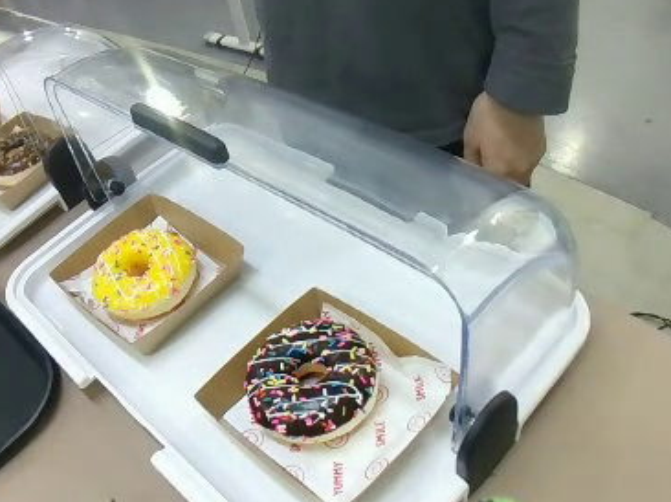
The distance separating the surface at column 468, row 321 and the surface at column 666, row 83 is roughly 214 cm.
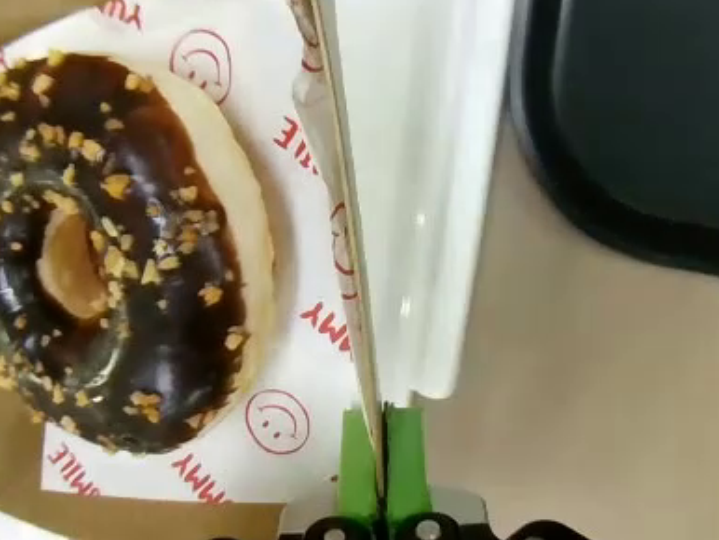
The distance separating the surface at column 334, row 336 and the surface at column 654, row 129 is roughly 14 cm.
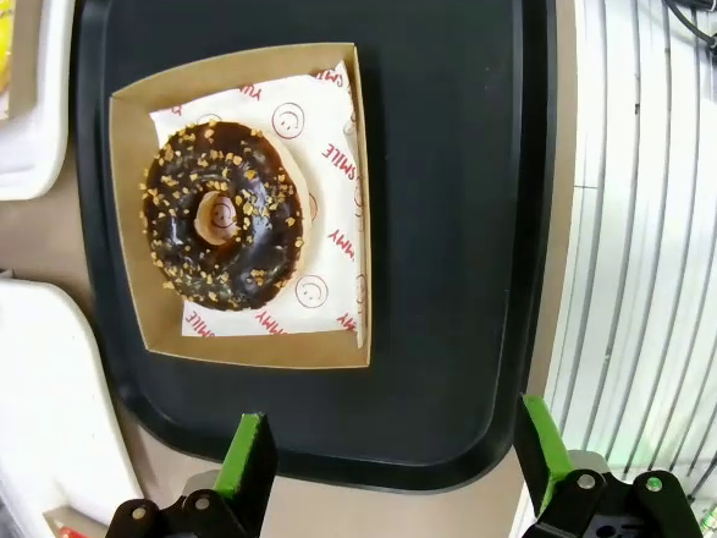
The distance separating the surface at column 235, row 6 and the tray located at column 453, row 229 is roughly 17 cm.
